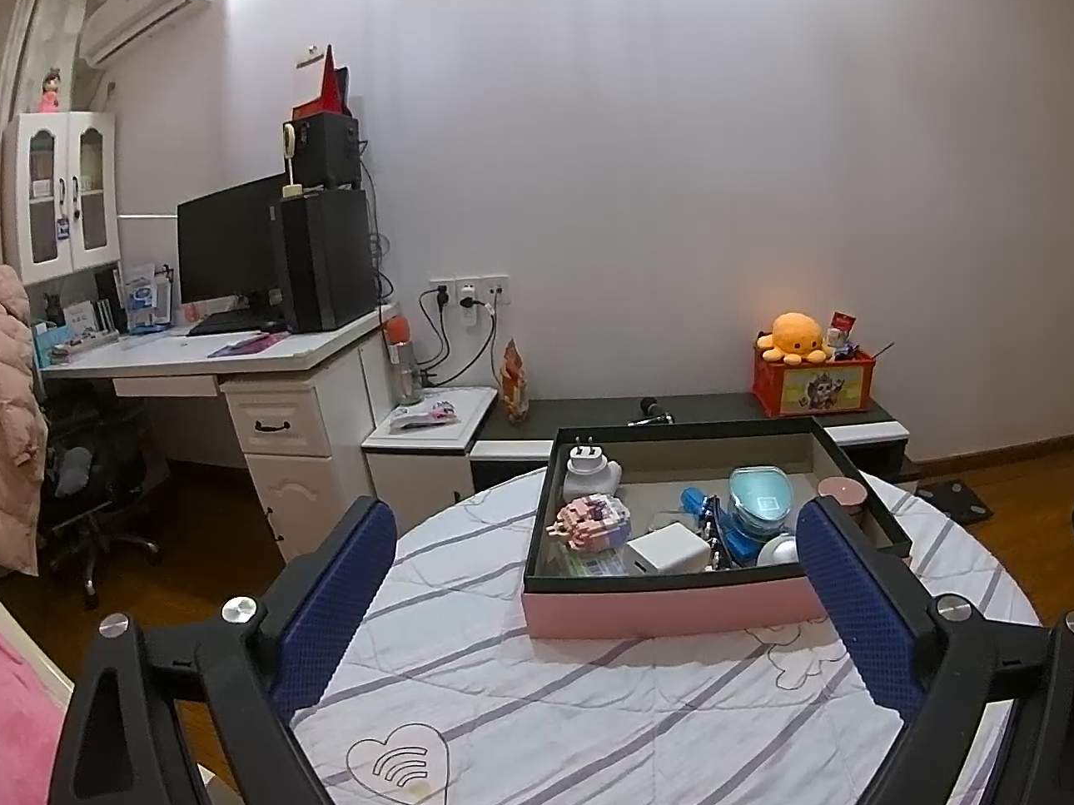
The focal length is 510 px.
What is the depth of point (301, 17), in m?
1.25
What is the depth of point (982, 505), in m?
1.35
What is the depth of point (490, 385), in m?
1.57
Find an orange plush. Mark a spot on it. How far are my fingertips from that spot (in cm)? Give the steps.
Where the fingertips would meet: at (590, 489), depth ≈ 13.1 cm
Orange plush: at (795, 339), depth ≈ 130.4 cm
Forward = object depth − fingertip depth = 130.4 − 13.1 = 117.3 cm
Right of the fingertips ≈ 54.8 cm
Down from the fingertips ≈ -7.8 cm
Total distance = √(forward² + right² + down²) = √(117.3² + 54.8² + (-7.8)²) = 129.7 cm
